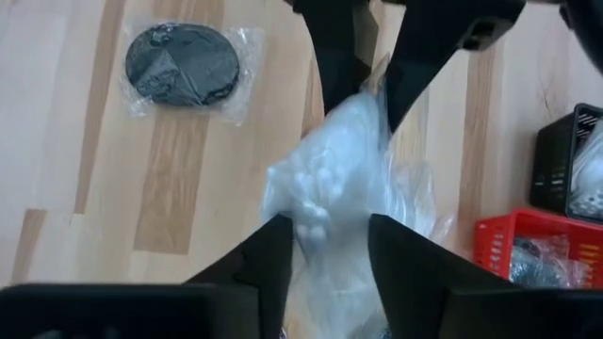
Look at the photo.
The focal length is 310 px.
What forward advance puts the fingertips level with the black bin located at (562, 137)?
7.8 inches along the approach axis.
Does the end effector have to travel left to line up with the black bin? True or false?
False
